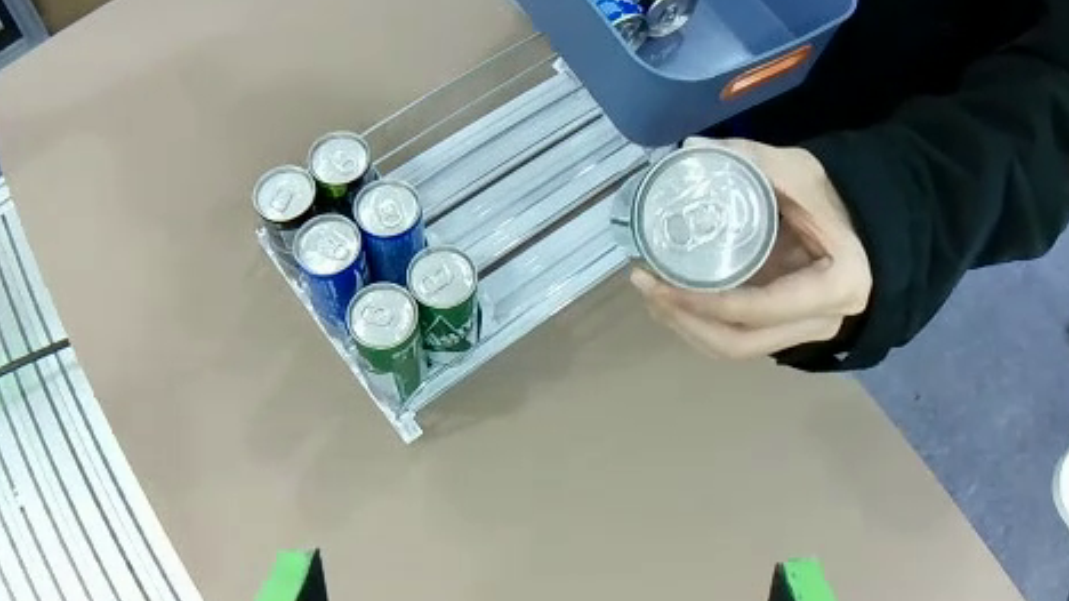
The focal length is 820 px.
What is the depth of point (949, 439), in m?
1.709
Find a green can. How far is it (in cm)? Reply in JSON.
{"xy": [382, 311], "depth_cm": 58.3}
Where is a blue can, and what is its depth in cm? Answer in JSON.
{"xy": [327, 245], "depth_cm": 59.9}
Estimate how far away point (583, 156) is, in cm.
80.1
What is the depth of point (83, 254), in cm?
74.3
